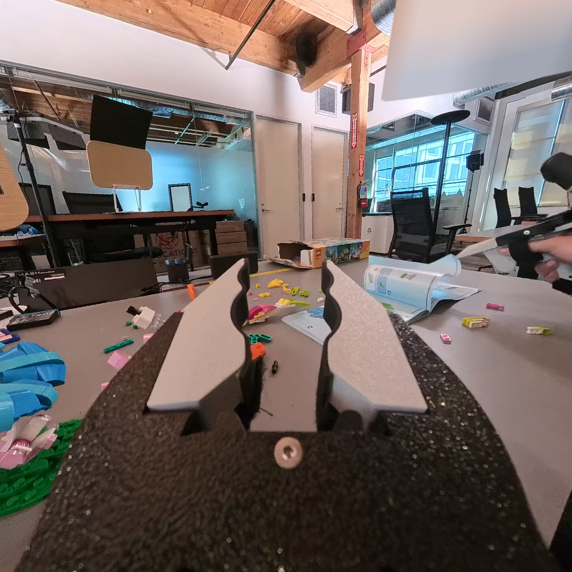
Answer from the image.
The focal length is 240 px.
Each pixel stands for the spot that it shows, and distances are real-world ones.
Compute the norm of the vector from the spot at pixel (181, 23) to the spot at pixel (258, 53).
1.08 metres.

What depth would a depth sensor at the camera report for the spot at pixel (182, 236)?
3.84 metres.

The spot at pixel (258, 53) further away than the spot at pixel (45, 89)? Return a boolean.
True

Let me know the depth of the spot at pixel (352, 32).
3.11 metres.

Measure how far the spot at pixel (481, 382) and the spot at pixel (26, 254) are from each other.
2.28 metres.

